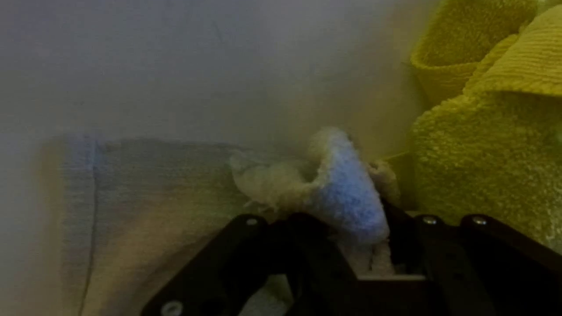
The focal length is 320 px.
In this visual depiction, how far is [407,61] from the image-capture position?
167 millimetres

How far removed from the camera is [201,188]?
16.9 cm

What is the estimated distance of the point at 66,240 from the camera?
168 mm

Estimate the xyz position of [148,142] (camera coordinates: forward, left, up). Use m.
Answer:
(0.164, 0.068, 0.009)

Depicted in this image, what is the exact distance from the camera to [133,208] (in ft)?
0.551

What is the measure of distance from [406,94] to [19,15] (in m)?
0.193

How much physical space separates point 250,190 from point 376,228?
62 mm

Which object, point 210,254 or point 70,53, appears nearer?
point 210,254

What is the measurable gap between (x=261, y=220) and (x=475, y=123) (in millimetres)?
89

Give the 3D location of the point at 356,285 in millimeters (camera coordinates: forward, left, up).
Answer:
(83, -19, -32)

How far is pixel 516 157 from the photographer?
0.114 metres

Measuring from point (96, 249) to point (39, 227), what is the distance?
0.099ft

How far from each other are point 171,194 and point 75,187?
4.8 cm

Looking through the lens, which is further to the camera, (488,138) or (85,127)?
(85,127)

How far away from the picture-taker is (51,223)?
0.545ft

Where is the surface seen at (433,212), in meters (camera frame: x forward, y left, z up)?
(0.140, -0.065, -0.023)

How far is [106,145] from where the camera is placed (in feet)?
0.533

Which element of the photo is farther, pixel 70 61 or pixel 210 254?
pixel 70 61

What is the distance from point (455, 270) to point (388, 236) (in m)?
0.042

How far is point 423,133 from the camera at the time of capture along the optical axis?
0.137m

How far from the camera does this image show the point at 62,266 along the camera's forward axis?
0.170 meters
